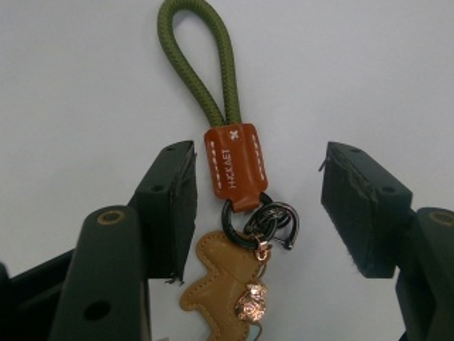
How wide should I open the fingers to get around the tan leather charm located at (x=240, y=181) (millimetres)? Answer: 25mm
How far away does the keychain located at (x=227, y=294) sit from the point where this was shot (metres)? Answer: 0.144m
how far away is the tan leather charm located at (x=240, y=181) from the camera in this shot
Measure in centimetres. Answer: 14.1cm
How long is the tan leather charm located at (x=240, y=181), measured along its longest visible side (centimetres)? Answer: 4.0cm
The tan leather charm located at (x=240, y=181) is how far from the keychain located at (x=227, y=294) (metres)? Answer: 0.054m
